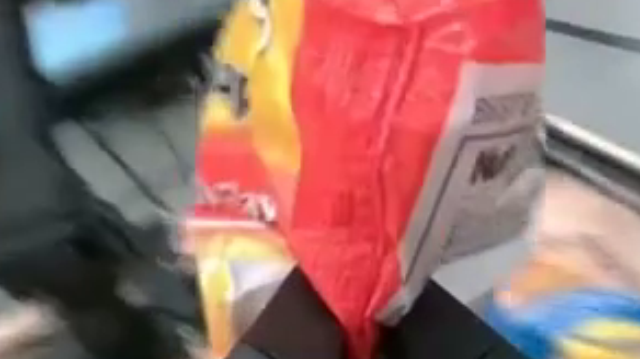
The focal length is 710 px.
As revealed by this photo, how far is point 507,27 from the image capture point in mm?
86

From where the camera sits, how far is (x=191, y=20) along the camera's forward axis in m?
0.831

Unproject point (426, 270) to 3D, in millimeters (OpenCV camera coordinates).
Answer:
(13, 11, 89)

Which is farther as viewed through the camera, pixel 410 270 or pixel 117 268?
pixel 117 268

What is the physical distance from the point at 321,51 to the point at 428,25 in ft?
0.045

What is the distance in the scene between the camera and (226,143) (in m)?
0.119

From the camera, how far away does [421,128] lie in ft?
0.279

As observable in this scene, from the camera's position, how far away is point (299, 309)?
0.277 ft

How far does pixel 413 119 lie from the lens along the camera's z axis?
85 mm

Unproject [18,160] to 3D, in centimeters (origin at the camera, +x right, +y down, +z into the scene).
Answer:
(-20.4, -1.3, 47.1)

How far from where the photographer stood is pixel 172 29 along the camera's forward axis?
2.712ft

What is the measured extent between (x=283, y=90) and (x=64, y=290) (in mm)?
442

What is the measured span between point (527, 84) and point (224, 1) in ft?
2.638

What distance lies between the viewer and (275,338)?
0.252ft

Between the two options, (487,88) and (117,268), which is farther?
(117,268)

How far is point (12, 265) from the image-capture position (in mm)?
470

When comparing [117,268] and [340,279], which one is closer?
[340,279]

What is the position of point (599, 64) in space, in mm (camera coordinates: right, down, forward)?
(967, -402, 2550)

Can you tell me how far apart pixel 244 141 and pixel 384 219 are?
0.036 m
